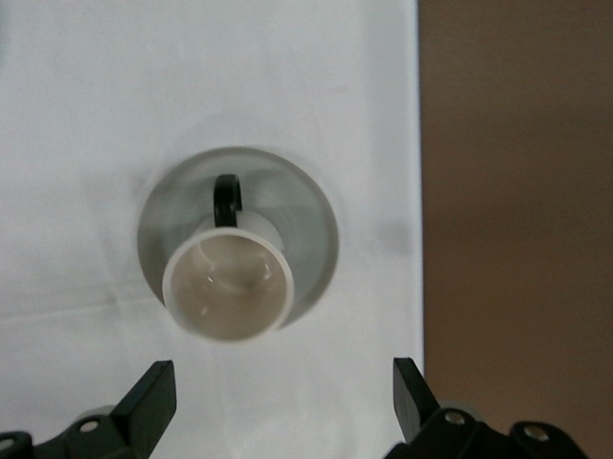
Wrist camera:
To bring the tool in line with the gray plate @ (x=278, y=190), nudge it left.
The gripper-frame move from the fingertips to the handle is 5.1 centimeters to the left, 7.2 centimeters up and 13.0 centimeters forward.
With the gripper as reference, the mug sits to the left.
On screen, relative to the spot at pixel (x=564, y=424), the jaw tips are higher.
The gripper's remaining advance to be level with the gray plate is 17.9 centimeters.
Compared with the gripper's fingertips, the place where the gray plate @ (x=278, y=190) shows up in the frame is higher.
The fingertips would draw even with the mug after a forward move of 18.5 centimeters.
